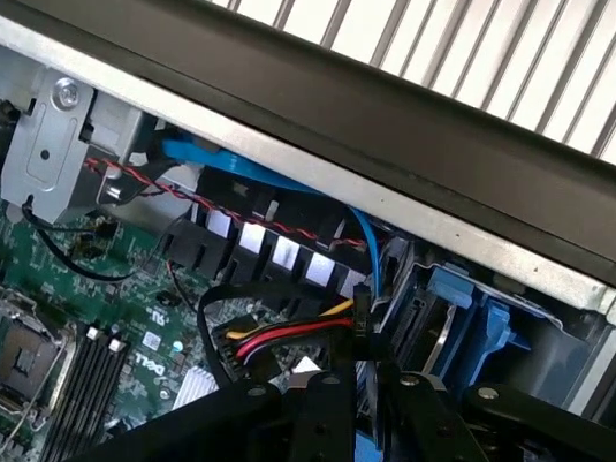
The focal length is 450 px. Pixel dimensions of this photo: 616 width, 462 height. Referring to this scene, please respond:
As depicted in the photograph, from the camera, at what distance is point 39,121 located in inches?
10.53

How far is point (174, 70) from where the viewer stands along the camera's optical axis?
0.17 metres

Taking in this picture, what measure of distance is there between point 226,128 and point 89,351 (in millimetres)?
280

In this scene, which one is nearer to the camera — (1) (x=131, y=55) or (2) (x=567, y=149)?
(2) (x=567, y=149)

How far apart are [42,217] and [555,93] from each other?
337 mm

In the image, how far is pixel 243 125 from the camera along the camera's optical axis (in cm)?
16.8

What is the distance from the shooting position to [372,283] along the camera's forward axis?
0.754 ft

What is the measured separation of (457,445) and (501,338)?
10.6 centimetres

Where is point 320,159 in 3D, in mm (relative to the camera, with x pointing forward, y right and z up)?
(162, 5, 26)

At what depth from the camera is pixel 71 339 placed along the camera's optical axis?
1.215 feet

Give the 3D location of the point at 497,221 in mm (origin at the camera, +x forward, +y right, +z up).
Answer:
(150, 64, 3)

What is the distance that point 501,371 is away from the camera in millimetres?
216

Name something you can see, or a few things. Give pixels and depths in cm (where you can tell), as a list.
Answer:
- red-and-black cable (230,213)
- disk (366,455)
- blue bay carriers (465,320): 20.6 cm
- blue cable (246,167)

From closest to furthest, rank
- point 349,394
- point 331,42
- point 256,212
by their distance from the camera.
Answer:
1. point 349,394
2. point 256,212
3. point 331,42

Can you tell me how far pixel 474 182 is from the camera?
149 millimetres

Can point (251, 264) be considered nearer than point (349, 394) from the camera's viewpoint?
No

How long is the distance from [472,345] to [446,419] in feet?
0.42

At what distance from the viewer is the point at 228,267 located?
0.26m
